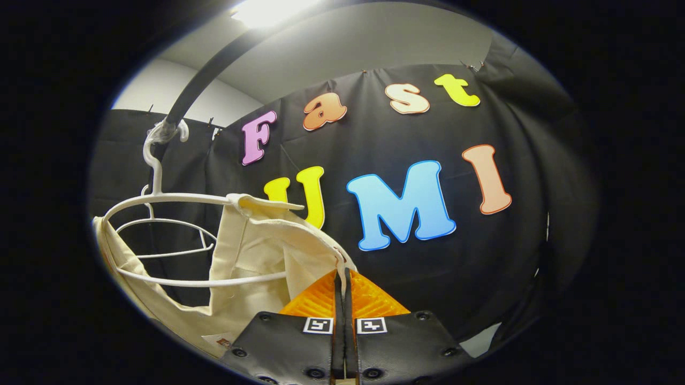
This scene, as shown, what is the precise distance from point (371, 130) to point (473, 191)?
0.473 m

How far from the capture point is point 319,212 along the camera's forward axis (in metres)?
0.646

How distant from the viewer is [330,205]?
2.092ft

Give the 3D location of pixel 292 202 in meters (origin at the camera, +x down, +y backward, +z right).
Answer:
(0.027, -0.688, -0.210)

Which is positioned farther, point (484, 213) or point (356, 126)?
point (356, 126)

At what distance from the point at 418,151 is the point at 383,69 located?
60.6 cm

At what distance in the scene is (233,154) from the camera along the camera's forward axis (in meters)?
0.841

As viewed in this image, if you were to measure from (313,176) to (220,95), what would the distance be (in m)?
2.549

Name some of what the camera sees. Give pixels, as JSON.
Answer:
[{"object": "hanger", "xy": [155, 198]}, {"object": "rail", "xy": [198, 85]}]

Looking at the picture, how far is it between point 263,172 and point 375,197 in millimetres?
545

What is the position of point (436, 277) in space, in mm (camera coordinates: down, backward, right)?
(344, -508, 346)

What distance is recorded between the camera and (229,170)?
2.714ft

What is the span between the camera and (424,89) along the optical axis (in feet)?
1.916

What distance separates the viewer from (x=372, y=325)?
0.062 m

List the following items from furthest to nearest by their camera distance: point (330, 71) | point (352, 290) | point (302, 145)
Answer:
1. point (330, 71)
2. point (302, 145)
3. point (352, 290)

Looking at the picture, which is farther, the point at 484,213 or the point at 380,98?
the point at 380,98

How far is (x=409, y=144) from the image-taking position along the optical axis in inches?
22.73

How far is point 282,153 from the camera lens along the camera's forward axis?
0.741 m
